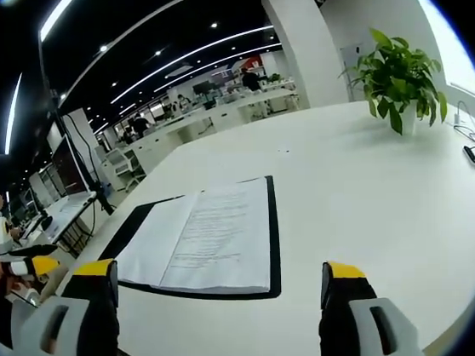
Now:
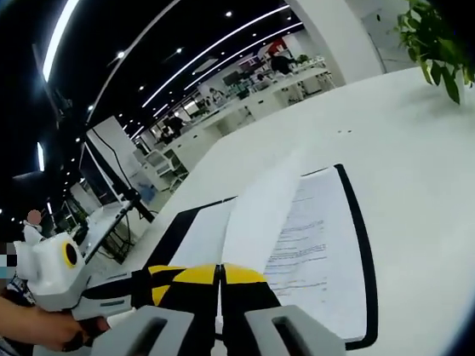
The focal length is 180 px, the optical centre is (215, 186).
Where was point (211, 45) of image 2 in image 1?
[189, 52]
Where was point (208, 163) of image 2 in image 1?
[165, 166]
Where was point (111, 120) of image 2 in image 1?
[80, 112]
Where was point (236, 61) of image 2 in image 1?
[209, 71]
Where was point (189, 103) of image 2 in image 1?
[156, 106]
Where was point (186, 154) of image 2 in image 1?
[146, 157]
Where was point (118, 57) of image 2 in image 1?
[101, 50]
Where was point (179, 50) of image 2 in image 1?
[158, 53]
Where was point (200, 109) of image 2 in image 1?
[165, 113]
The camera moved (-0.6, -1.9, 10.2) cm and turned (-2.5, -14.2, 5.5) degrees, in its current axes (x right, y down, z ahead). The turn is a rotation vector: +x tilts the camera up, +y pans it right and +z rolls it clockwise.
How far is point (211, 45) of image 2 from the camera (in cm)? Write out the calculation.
Match in image 1: (189, 52)
Lens distortion: too large to triangulate
Depth ≈ 378.3 cm
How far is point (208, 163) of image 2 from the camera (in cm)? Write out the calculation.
Match in image 1: (165, 166)
Lens distortion: small
Without the rotation = (165, 166) rotated by (2.5, 14.2, -5.5) degrees = (209, 162)
Disparity in x = 209 - 208 = 1 px, too small to triangulate
Depth ≈ 86.3 cm
